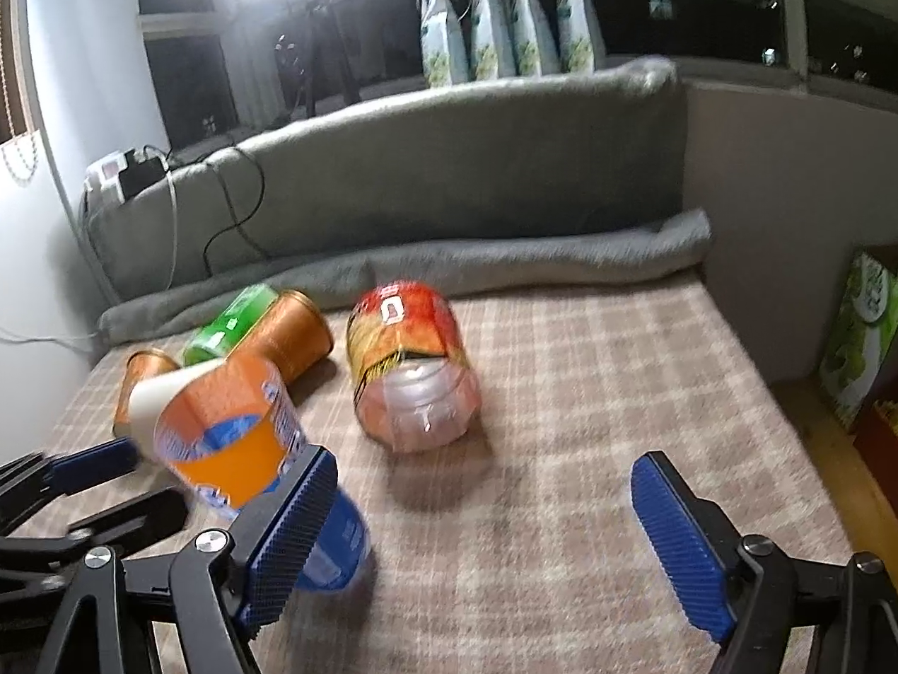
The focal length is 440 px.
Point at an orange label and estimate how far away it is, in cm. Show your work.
Location: (397, 323)
Opposite edges: (347, 351), (454, 317)
Apparent size = √((454 - 347)² + (351 - 317)²) = 112 px
Physical size ≈ 7.4 cm
Depth = focal length · physical size / apparent size = 440 · 7.4 / 112 = 29.1 cm
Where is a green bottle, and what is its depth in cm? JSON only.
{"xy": [213, 342], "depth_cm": 33.3}
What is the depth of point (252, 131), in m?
0.990
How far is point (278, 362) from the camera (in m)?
0.324
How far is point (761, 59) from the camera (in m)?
0.869
